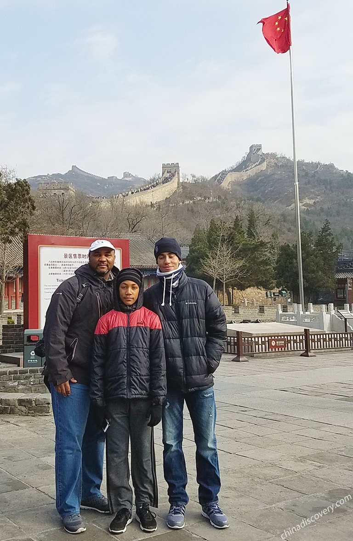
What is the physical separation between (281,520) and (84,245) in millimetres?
6164

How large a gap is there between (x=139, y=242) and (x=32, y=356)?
117 feet

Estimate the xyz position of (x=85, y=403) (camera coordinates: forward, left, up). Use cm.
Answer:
(339, 57, -83)

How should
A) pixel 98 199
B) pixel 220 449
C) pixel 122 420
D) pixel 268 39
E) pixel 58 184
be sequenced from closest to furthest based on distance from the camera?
1. pixel 122 420
2. pixel 220 449
3. pixel 268 39
4. pixel 98 199
5. pixel 58 184

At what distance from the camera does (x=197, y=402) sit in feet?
11.4

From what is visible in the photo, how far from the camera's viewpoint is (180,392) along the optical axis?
346cm

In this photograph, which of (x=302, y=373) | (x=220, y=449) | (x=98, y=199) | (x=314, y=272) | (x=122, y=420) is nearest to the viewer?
(x=122, y=420)

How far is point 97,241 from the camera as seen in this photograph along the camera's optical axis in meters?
3.63

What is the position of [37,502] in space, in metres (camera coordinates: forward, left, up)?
(3.72, 0.96, -1.59)

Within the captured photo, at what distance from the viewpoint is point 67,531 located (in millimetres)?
3207

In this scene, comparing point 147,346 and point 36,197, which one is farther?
point 36,197

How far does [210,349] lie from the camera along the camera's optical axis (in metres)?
3.50

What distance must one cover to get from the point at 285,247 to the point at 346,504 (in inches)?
1410

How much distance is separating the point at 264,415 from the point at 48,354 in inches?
172

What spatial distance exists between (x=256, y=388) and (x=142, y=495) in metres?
6.24

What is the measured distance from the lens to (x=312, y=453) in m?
5.05

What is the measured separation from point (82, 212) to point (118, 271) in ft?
134

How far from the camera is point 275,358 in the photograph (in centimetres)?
1461

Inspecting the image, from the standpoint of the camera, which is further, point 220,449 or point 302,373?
point 302,373

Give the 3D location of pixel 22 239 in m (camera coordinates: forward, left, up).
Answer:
(24.89, 7.07, 1.43)

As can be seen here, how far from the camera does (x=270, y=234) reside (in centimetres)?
5509

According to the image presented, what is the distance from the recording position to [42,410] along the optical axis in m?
6.77
